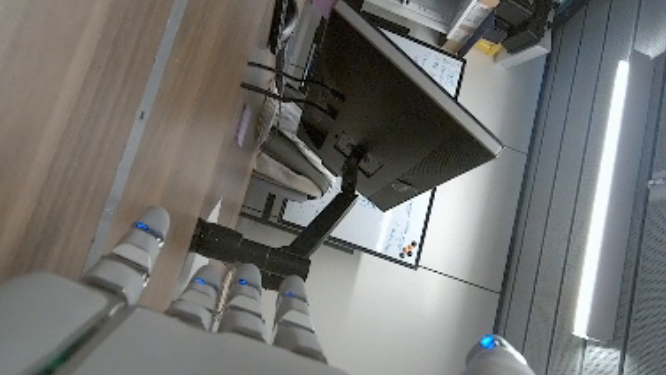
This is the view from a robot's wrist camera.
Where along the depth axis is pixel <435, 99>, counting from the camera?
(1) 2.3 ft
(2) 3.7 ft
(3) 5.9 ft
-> 1
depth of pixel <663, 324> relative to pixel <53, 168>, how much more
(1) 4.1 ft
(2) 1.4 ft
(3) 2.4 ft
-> 1
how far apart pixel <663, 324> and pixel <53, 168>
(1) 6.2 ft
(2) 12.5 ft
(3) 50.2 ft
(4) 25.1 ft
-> 1
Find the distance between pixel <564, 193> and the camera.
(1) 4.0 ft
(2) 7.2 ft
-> 2
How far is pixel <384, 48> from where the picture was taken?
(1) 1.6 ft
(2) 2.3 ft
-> 2
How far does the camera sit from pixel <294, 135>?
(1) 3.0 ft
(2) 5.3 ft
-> 2
